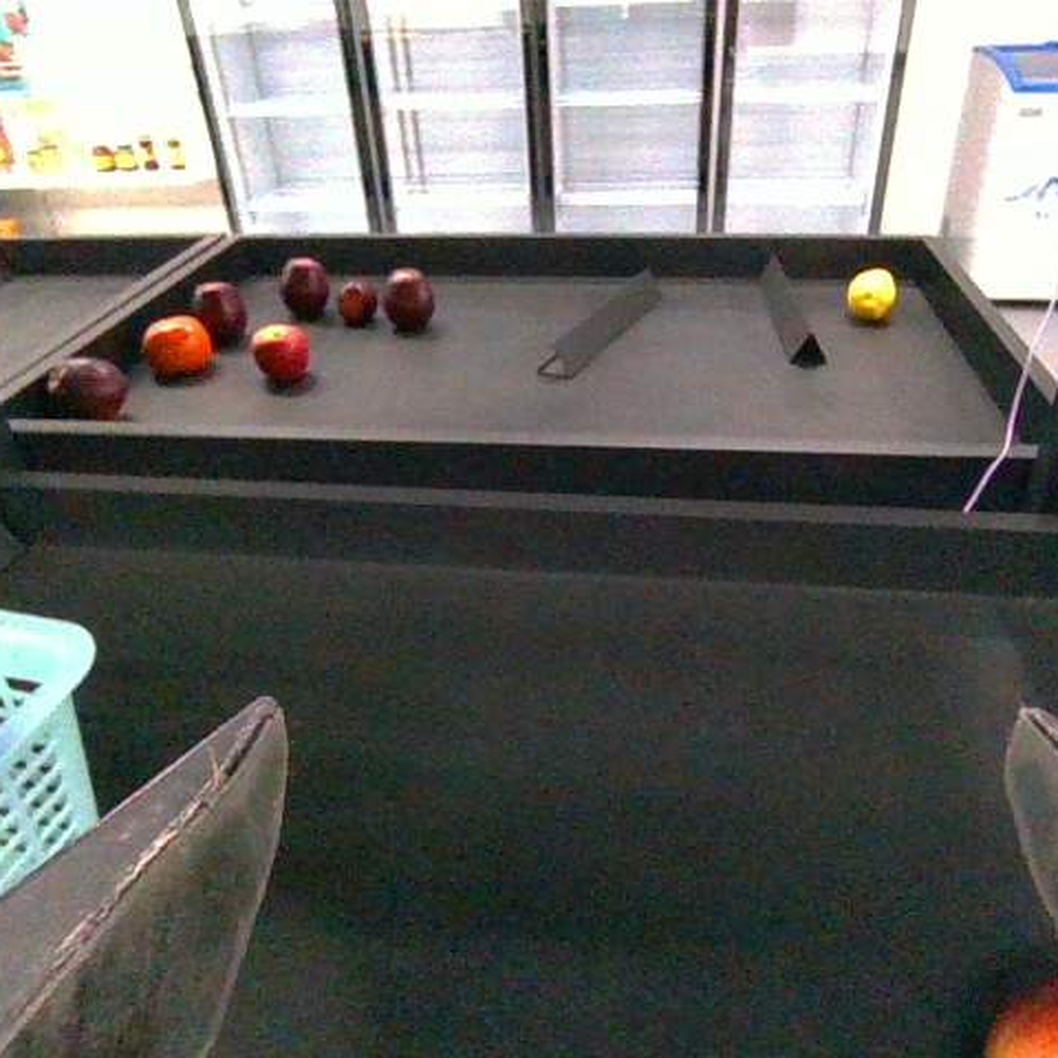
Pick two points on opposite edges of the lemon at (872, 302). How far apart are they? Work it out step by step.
Physical size ≈ 8.1 cm
Edge pixels: (872, 267), (872, 325)
Size in the image = 325 − 267 = 58 px
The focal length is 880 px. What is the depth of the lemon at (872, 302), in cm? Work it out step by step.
Distance from the camera = focal length × physical size / size in the image = 880 × 8.1 / 58 = 122.9 cm
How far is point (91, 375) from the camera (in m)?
1.032
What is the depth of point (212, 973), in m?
0.081
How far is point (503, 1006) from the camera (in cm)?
47.4
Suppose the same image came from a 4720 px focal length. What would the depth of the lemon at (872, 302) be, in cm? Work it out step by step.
Distance from the camera = focal length × physical size / size in the image = 4720 × 8.1 / 58 = 659.2 cm
